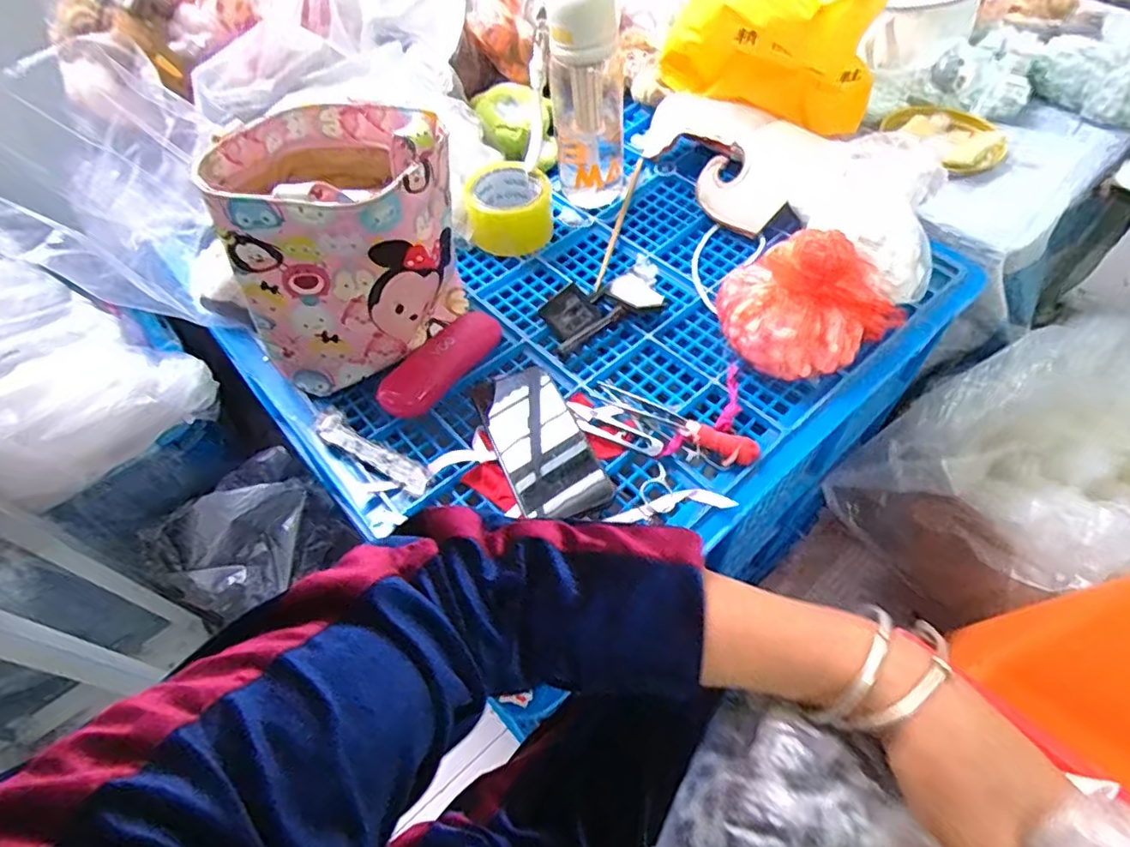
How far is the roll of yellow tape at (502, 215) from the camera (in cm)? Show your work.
Edge pixels: (507, 160), (507, 258)
Real size ≈ 11.5 cm
Size in pixels = 258 - 160 = 98 px
Focal length ≈ 600 px
Depth = focal length · real size / size in pixels = 600 · 11.5 / 98 = 70.4 cm
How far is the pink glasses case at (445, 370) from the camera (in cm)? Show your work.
Edge pixels: (385, 411), (489, 315)
Real size ≈ 14.1 cm
Size in pixels = √((489 - 385)² + (411 - 315)²) = 142 px
Depth = focal length · real size / size in pixels = 600 · 14.1 / 142 = 59.6 cm
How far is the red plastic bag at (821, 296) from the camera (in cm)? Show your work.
Edge pixels: (737, 353), (874, 266)
Real size ≈ 15.0 cm
Size in pixels = √((874 - 737)² + (353 - 266)²) = 162 px
Depth = focal length · real size / size in pixels = 600 · 15.0 / 162 = 55.6 cm
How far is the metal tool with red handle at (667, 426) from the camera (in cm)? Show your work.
Edge pixels: (605, 398), (758, 458)
Real size ≈ 15.0 cm
Size in pixels = √((758 - 605)² + (458 - 398)²) = 164 px
Depth = focal length · real size / size in pixels = 600 · 15.0 / 164 = 54.9 cm
